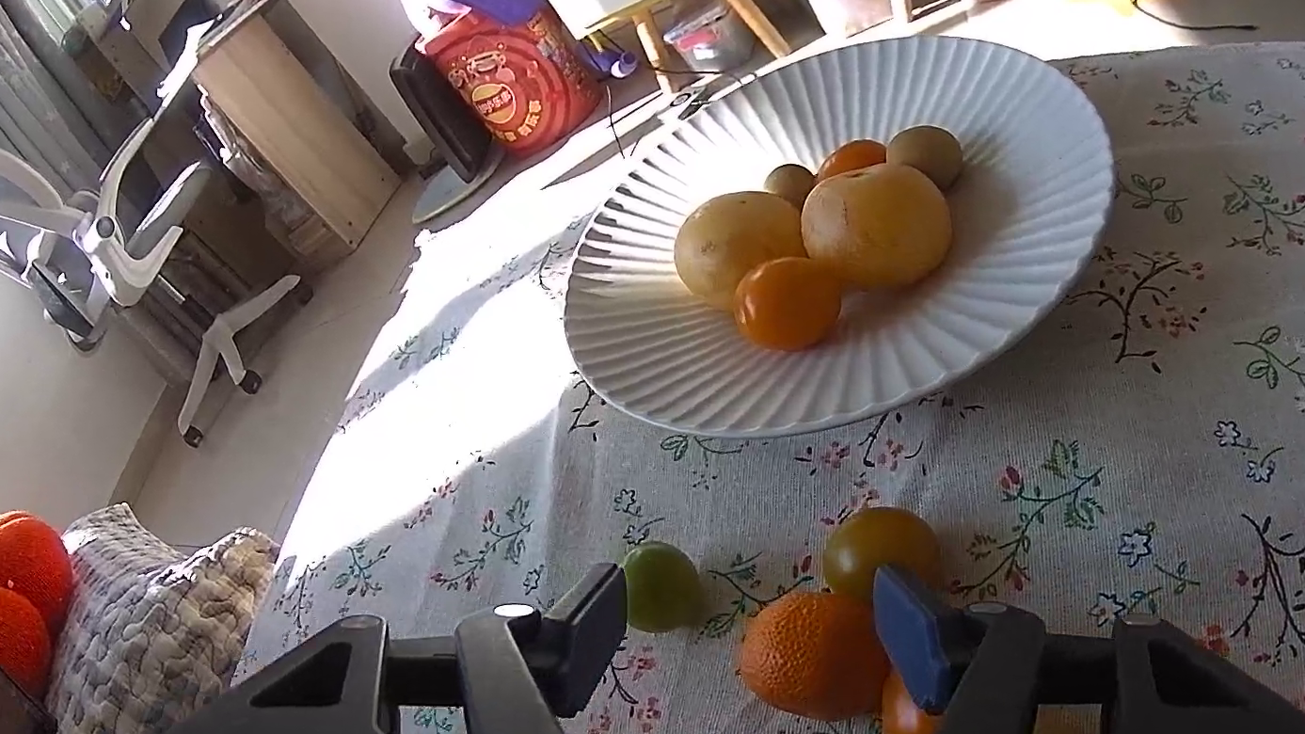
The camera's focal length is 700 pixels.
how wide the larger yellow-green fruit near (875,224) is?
Looks like 0.049 meters.

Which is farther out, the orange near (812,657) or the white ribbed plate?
The white ribbed plate.

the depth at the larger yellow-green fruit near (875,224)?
Looks like 0.210 meters.

